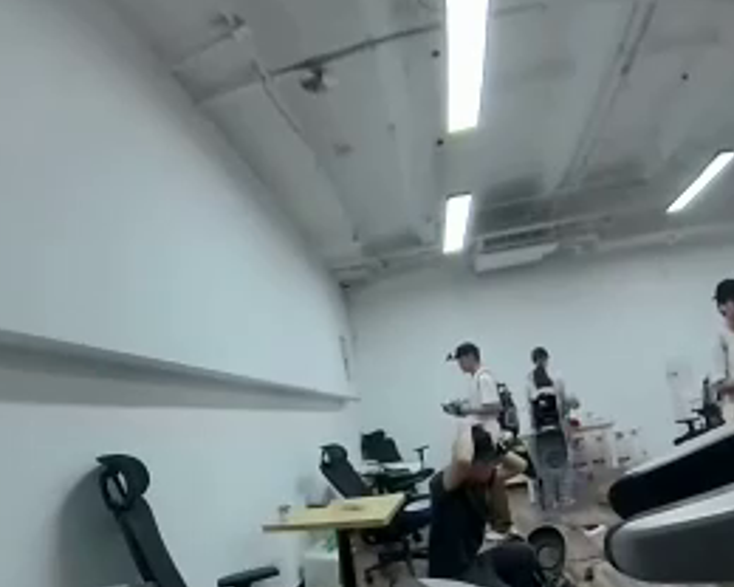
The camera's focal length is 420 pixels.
**Question:** is pixel (29, 551) further away than 0.3 metres from cam
Return a boolean.
**Answer:** True

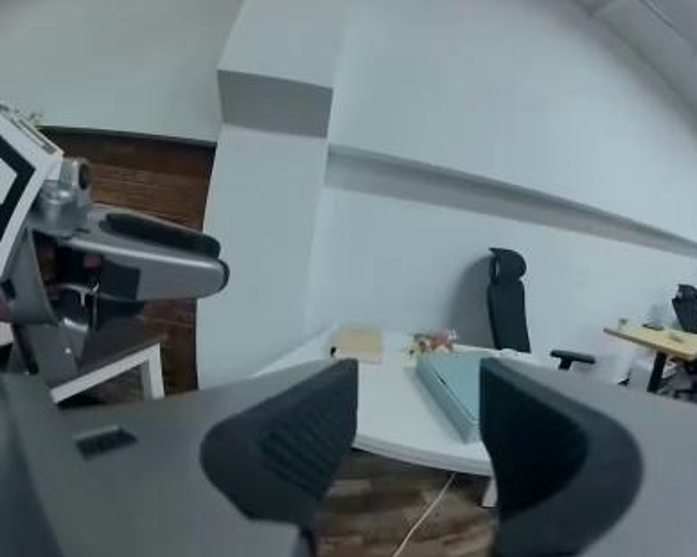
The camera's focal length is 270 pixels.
**Question:** is the folder seen at (458, 390) further away than 0.4 metres from cam
Return a boolean.
**Answer:** True

